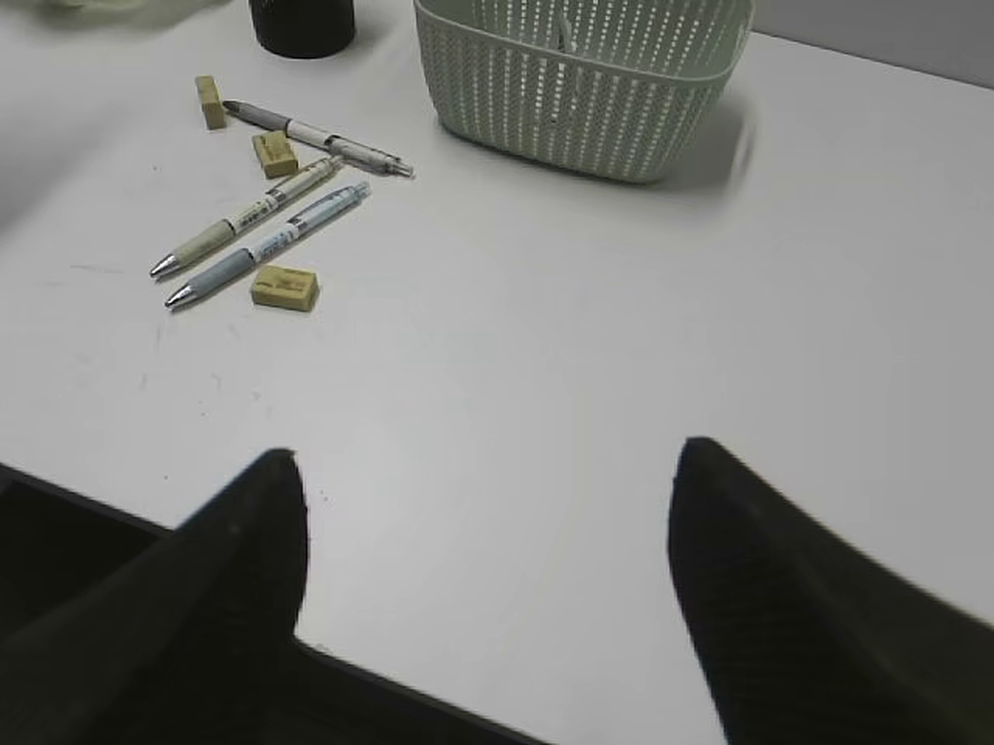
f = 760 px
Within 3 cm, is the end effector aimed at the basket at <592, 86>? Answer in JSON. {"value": false}
